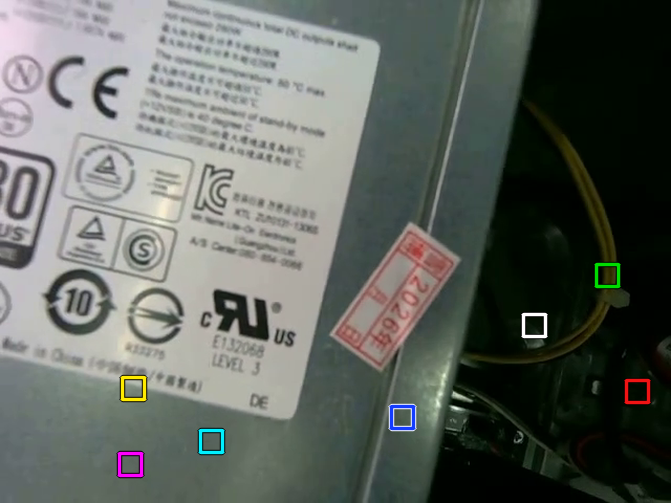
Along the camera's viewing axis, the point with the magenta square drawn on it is 1.7 inches out.
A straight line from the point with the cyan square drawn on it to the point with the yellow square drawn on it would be 0.4 inches long.
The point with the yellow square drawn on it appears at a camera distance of 1.7 inches.
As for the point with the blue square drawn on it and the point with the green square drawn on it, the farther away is the point with the green square drawn on it.
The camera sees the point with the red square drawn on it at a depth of 7.6 inches.
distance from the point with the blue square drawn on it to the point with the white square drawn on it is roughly 7.1 inches
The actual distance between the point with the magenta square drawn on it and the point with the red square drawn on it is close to 8.9 inches.
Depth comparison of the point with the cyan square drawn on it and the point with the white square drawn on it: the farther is the point with the white square drawn on it.
